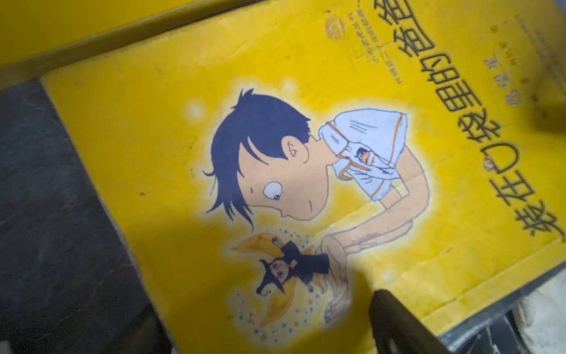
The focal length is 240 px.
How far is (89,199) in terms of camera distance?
0.100 meters

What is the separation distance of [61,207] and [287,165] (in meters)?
0.098

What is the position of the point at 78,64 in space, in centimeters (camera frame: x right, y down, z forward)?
(-7.5, -3.8, 8.1)

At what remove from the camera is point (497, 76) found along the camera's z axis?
118mm

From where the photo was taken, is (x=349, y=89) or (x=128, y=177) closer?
(x=128, y=177)

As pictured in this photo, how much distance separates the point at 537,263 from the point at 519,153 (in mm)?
44

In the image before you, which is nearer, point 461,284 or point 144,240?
point 144,240

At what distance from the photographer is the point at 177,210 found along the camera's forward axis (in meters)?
0.080

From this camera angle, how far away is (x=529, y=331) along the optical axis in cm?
15.9

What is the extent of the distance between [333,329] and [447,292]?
47 millimetres

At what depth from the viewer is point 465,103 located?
113mm

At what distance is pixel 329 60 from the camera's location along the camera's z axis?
0.103 meters

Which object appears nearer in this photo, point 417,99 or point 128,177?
point 128,177

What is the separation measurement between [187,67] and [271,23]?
40 millimetres

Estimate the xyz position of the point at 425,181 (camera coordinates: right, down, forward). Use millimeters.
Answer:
(59, 2, 103)

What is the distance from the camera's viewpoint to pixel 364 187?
97 millimetres

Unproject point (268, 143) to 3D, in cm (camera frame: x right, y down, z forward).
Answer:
(-0.6, -1.2, 9.1)

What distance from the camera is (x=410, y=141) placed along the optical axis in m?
0.104

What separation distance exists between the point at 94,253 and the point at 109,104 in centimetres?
6.1

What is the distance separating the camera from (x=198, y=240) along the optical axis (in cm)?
8.0

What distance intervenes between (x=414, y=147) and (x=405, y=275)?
4.9 cm
